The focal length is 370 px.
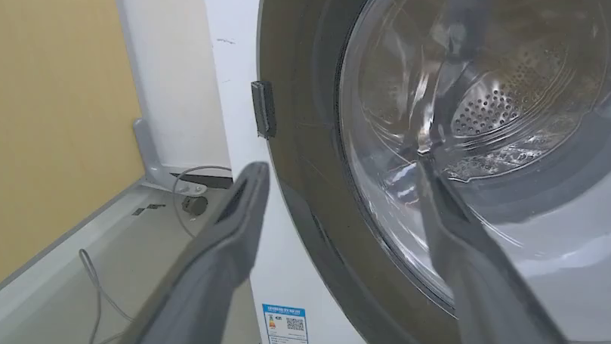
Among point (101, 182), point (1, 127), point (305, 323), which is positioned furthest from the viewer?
point (101, 182)

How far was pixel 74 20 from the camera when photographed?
0.86m

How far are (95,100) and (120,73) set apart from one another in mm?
106

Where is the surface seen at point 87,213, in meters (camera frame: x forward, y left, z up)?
(0.975, 0.535, -0.101)

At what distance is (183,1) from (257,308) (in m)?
0.75

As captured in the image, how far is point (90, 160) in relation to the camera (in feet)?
3.15

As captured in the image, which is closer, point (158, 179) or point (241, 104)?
point (241, 104)

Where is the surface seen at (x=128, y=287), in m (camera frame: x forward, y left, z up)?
(0.868, 0.387, -0.253)

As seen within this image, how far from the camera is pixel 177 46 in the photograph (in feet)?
3.26

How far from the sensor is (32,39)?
786mm

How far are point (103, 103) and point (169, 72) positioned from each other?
0.18 meters

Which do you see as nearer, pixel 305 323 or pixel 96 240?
pixel 305 323

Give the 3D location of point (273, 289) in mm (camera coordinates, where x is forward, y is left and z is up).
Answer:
(569, 47, -174)

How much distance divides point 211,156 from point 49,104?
415 mm

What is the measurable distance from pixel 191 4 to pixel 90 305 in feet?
2.37

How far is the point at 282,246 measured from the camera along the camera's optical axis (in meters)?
0.52

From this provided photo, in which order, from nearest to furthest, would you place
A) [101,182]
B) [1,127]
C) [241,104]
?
[241,104] → [1,127] → [101,182]

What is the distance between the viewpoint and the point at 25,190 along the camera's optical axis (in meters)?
0.82

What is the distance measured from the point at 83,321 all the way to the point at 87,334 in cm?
4.3

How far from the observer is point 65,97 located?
875mm

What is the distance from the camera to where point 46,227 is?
881 mm

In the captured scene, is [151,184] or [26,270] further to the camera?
[151,184]

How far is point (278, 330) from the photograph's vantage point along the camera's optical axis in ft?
2.02
